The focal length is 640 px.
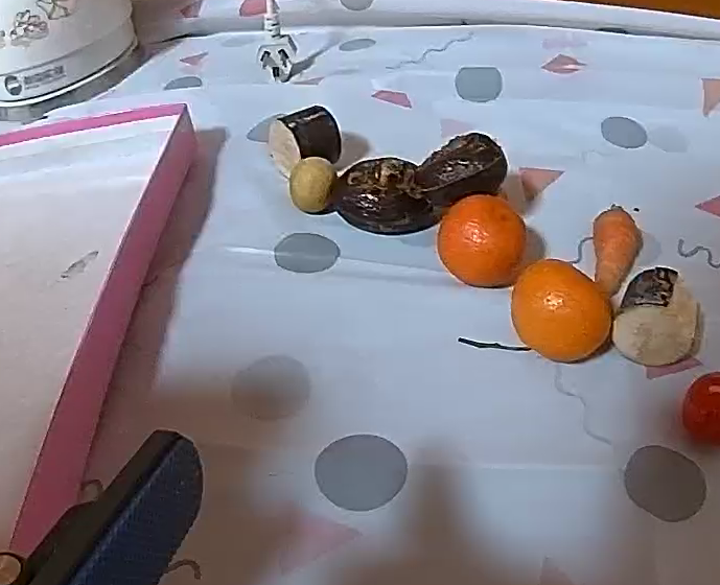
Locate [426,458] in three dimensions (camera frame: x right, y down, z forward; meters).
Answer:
(0.022, 0.057, 0.216)

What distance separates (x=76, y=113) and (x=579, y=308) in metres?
0.399

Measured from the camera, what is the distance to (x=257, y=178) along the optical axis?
353 millimetres

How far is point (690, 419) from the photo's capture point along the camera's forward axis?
20.5 centimetres

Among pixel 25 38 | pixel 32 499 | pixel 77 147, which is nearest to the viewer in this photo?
pixel 32 499

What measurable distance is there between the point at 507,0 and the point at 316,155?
272mm

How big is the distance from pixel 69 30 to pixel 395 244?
33.9 cm

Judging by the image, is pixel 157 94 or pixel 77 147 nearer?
pixel 77 147

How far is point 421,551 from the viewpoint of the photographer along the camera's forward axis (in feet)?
0.625

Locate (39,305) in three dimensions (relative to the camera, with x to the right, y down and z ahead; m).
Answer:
(-0.159, 0.009, 0.289)

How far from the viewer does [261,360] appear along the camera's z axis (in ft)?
0.836

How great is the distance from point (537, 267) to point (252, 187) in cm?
17.2

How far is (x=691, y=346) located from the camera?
0.742 ft

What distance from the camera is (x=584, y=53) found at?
1.474ft

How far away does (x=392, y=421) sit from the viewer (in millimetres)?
229

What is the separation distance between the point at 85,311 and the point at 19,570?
8.92 inches

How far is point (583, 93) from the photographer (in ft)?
1.258

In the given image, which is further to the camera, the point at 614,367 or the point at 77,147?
the point at 77,147

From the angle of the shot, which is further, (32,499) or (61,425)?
(61,425)

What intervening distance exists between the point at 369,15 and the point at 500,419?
0.399 m

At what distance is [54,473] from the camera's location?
194 mm

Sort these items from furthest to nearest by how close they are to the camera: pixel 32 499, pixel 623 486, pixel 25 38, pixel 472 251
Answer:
1. pixel 25 38
2. pixel 472 251
3. pixel 623 486
4. pixel 32 499

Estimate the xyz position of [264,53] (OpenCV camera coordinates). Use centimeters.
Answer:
(-7.5, -17.6, 45.4)
